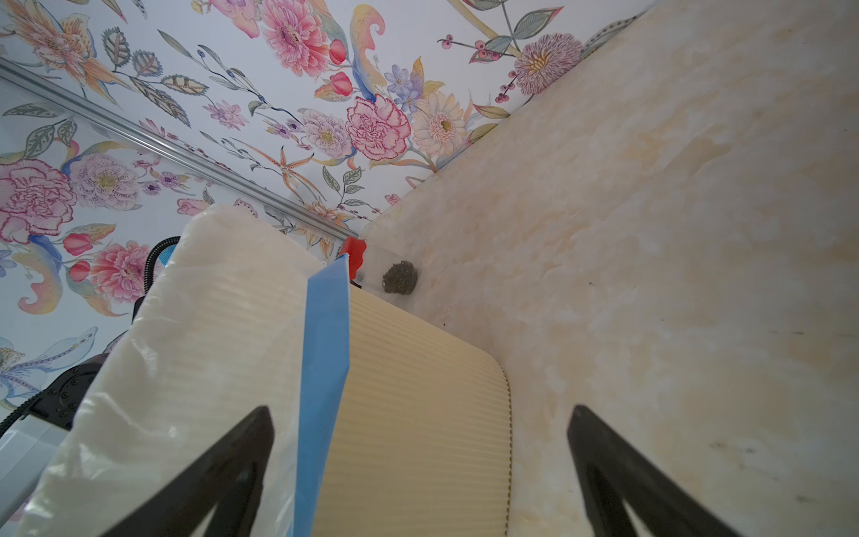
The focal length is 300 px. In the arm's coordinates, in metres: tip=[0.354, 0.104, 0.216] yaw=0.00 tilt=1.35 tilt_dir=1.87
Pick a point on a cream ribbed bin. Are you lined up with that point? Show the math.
Cream ribbed bin: at (418, 395)
Where the gripper would land if it went straight down: (680, 492)
Error right in the image: about -0.113 m
Error up in the image: about 0.058 m
Image right, in the arm's axes = (cos(yaw), sin(yaw)) = (cos(0.00), sin(0.00)) = (1.000, 0.000)
Image up, in the arm's axes = (-sin(yaw), cos(yaw)) = (0.000, 1.000)
Move = error right * image right + error up * image up = -0.113 * (1.000, 0.000) + 0.058 * (0.000, 1.000) = (-0.113, 0.058) m
Goal = tip + move = (0.354, 0.104) + (-0.113, 0.058) = (0.241, 0.162) m
Distance to move = sqrt((-0.113)^2 + 0.058^2) = 0.127 m
Lined up (within 0.02 m)? 0.127 >= 0.02, so no
